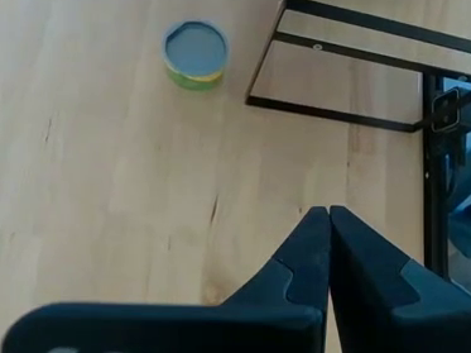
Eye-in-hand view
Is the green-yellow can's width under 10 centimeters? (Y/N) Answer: Y
